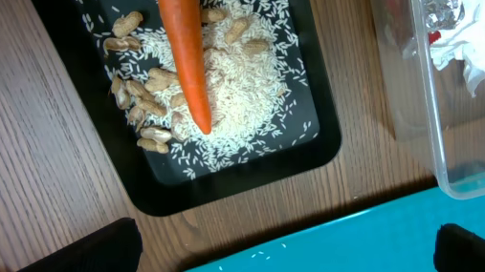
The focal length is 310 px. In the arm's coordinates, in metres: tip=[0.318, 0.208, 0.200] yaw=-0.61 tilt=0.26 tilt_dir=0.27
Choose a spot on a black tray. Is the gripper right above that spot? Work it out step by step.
Black tray: pixel (164, 195)
Where the gripper would land: (252, 107)
Gap right in the picture ≈ -0.085 m
Gap up in the picture ≈ -0.081 m
Picture right, in the arm's axes = (cos(yaw), sin(yaw)) = (cos(-0.61), sin(-0.61)) = (0.820, -0.573)
Picture up, in the arm's axes = (-sin(yaw), cos(yaw)) = (0.573, 0.820)
Move = gap right × picture right + gap up × picture up = -0.085 × (0.820, -0.573) + (-0.081) × (0.573, 0.820) = (-0.116, -0.018) m
Target = tip + move = (0.318, 0.208) + (-0.116, -0.018) = (0.202, 0.190) m
Distance to move = √((-0.116)² + (-0.018)²) = 0.117 m
Lined up (within 0.02 m)? 0.117 ≥ 0.02, so no
